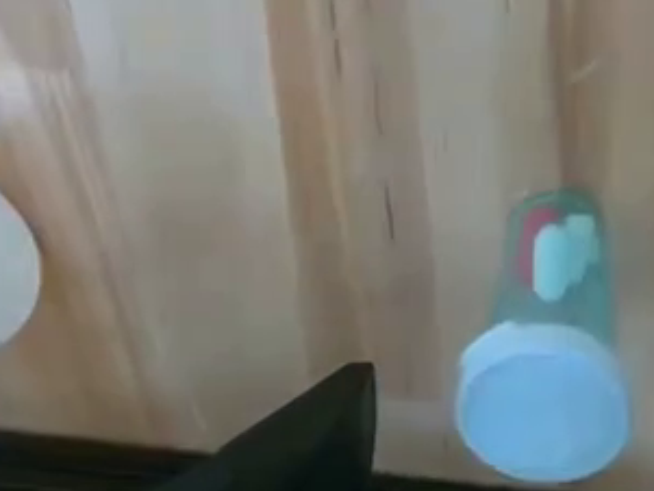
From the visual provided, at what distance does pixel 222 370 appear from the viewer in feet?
0.676

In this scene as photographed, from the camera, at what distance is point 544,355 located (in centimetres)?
10.4

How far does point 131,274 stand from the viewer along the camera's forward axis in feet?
0.648

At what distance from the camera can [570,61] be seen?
0.140 meters

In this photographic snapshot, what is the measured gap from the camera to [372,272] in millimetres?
177

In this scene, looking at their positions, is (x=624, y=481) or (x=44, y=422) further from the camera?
(x=44, y=422)

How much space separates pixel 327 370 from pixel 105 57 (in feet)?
0.308

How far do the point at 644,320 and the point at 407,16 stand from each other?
0.299ft

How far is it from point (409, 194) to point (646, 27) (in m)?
0.063

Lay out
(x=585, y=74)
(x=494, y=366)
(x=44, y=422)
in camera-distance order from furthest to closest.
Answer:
(x=44, y=422) > (x=585, y=74) > (x=494, y=366)

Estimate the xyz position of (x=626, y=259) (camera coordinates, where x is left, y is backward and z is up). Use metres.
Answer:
(-0.070, -0.156, -0.003)

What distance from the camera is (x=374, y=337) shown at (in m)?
0.187

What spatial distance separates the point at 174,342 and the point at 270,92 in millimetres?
80

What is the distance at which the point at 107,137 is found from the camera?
0.587 feet

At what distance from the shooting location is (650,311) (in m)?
0.160

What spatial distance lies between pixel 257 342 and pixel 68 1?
9.2 cm

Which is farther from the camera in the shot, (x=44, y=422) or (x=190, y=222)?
(x=44, y=422)

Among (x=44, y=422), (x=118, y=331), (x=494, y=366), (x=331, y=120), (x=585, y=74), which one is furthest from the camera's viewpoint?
(x=44, y=422)

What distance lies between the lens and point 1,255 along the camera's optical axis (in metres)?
0.190

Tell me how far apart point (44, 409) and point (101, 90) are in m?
0.109

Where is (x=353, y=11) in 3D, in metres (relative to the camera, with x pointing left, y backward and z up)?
(-0.006, -0.148, 0.048)

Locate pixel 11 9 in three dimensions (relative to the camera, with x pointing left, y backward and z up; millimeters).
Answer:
(67, -170, 51)
